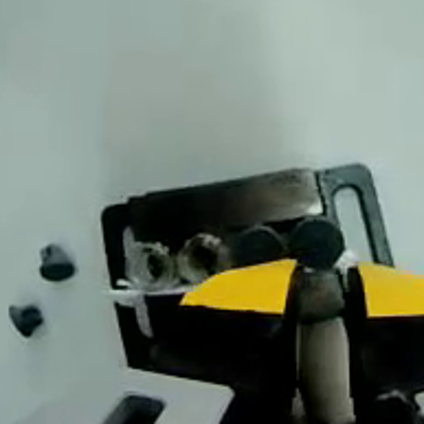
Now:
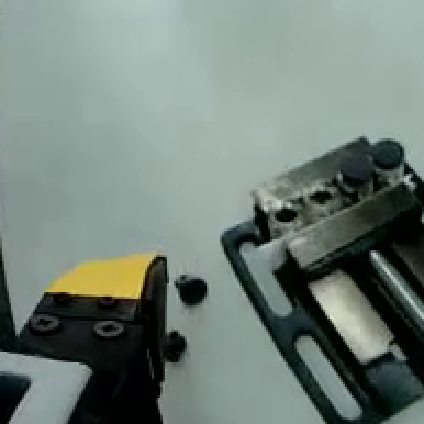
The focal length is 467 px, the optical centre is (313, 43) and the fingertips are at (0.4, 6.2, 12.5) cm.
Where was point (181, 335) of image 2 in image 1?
[39, 312]
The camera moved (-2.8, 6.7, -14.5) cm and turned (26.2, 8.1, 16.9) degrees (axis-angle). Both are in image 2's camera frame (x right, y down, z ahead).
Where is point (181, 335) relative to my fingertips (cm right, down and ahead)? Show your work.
In image 1: (39, 312)
Lens distortion: too large to triangulate
Estimated depth: about 21.7 cm
Right of the camera: about -7.4 cm
Down from the camera: about 16.4 cm
Offset = (right, down, depth) - fingertips = (-7.4, 16.4, 21.7) - (0.4, 6.2, 12.5) = (-7.8, 10.2, 9.2) cm
Between the fingers? no
